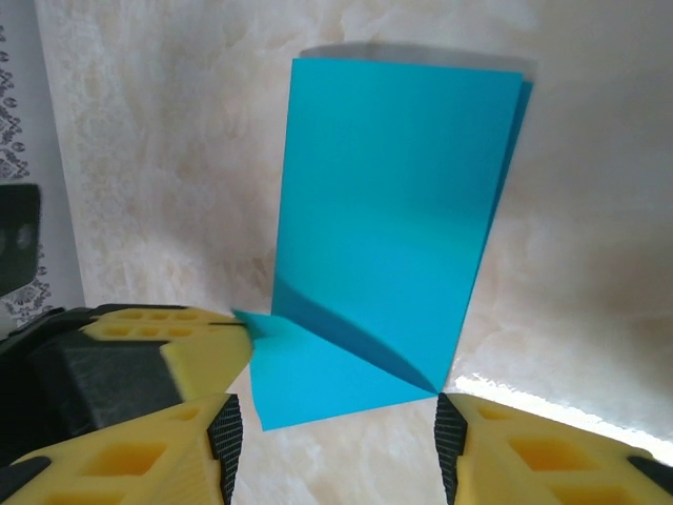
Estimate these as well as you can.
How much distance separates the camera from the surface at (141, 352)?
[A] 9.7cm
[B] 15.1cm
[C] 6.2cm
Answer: [B] 15.1cm
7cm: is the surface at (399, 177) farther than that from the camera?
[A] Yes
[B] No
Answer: [A] Yes
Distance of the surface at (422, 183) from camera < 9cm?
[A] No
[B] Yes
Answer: [A] No
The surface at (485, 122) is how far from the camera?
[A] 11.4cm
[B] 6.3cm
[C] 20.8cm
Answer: [A] 11.4cm
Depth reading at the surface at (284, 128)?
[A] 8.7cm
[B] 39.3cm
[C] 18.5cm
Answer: [C] 18.5cm
